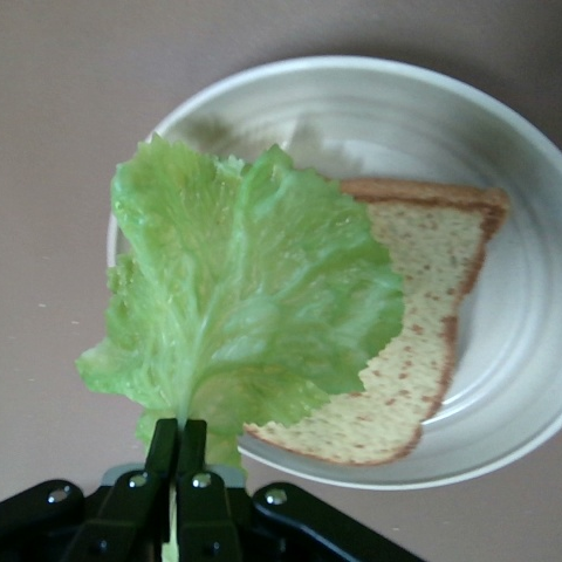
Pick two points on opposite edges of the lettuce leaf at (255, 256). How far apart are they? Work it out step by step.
True size ≈ 10.3 cm
Opposite edges: (221, 435), (277, 146)
Apparent size = √((277 − 221)² + (435 − 146)²) = 294 px
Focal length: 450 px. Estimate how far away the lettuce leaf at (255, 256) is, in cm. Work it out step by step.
Distance from the camera = focal length × true size ÷ apparent size = 450 × 10.3 ÷ 294 = 15.8 cm
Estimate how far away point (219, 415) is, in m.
0.161
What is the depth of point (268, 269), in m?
0.157
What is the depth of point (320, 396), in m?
0.167
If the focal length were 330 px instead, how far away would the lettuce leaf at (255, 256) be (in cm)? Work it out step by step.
Distance from the camera = focal length × true size ÷ apparent size = 330 × 10.3 ÷ 294 = 11.6 cm
